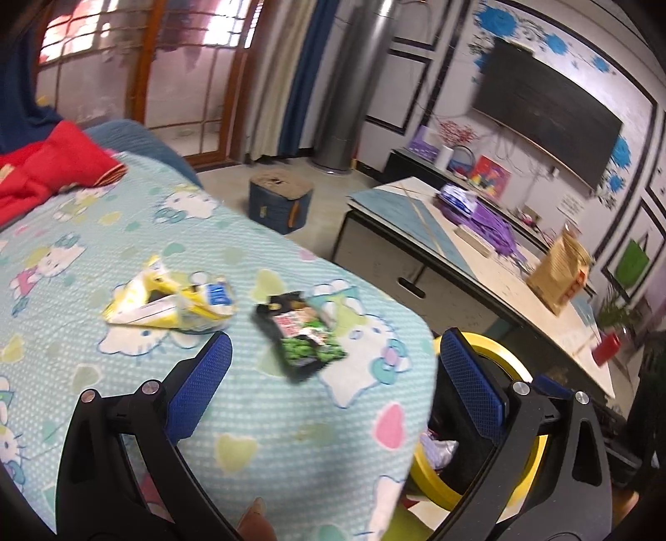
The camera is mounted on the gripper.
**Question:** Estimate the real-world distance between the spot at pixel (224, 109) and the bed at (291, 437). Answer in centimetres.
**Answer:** about 212.6 centimetres

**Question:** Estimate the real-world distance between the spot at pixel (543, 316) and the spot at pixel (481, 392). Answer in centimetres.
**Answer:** about 86.3 centimetres

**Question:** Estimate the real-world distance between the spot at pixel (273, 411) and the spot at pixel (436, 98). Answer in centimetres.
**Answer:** about 239.4 centimetres

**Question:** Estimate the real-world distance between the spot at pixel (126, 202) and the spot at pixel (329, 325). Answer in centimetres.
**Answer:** about 32.8 centimetres

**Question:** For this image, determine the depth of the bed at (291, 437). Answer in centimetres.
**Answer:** about 13.8 centimetres

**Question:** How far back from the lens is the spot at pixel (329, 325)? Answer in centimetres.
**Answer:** about 21.2 centimetres

